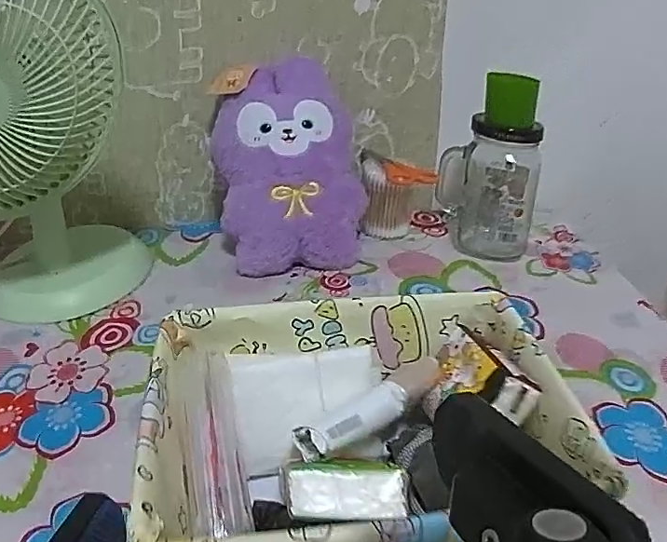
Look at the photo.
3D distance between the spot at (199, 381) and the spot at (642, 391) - 33.5cm.
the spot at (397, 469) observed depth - 24.3cm.
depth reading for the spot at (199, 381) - 28.1cm.
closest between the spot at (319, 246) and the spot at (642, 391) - The spot at (642, 391).
